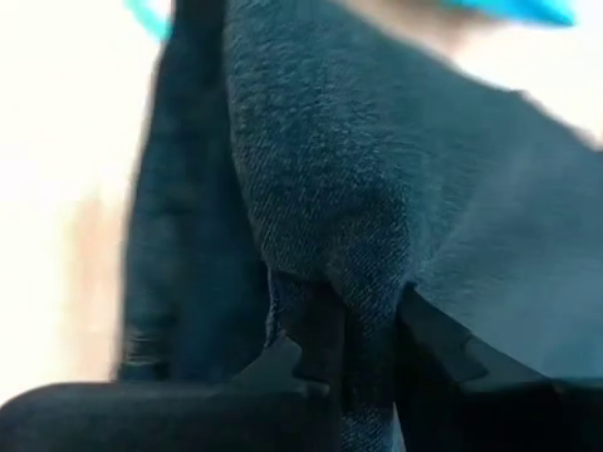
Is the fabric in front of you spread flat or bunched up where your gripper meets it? Bunched up
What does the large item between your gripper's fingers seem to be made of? It seems to be made of woven fabric that looks like denim.
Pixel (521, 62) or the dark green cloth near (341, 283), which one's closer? the dark green cloth near (341, 283)
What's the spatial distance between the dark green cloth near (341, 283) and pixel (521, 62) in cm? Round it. approximately 22 cm
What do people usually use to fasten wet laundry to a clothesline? Clothespins
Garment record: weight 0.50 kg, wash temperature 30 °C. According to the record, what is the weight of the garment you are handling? 0.50 kg
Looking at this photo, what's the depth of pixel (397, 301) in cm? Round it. approximately 9 cm
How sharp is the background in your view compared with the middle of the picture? The background is very blurry, while the middle is somewhat sharper.
